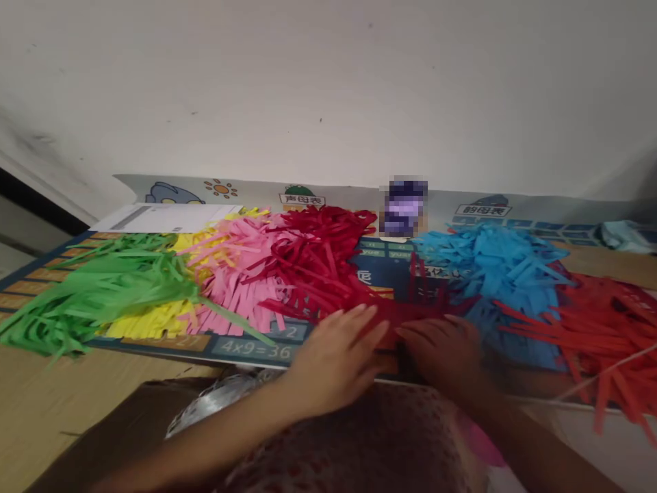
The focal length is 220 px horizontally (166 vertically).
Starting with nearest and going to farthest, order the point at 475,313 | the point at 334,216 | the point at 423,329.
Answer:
the point at 423,329
the point at 475,313
the point at 334,216

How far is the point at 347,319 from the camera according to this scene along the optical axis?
0.911 feet

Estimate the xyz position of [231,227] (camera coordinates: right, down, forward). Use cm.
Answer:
(-21.2, -5.6, 48.2)

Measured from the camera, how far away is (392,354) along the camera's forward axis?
1.129 feet

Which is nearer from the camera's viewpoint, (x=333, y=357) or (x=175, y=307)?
(x=333, y=357)

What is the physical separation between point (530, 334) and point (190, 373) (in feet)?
4.166

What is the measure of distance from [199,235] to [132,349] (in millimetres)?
298

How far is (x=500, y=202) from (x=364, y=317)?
1.785 feet

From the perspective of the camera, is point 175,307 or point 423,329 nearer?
point 423,329

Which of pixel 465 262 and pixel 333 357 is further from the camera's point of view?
pixel 465 262

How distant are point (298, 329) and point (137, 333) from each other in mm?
263

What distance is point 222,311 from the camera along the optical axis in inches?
15.31

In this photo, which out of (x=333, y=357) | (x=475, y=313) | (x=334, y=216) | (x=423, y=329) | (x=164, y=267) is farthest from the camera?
(x=334, y=216)

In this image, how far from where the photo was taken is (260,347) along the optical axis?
349mm

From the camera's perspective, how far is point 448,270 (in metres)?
0.465

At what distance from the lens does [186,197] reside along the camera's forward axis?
660mm

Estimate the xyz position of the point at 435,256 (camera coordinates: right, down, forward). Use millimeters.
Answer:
(250, 32, 496)

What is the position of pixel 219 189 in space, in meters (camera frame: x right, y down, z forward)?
(-0.310, -0.216, 0.626)

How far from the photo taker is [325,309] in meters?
0.386

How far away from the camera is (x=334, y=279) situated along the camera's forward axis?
1.399ft

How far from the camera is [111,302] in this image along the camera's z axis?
36.6 centimetres

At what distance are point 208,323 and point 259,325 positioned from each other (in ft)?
0.295

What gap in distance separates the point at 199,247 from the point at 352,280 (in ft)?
1.139
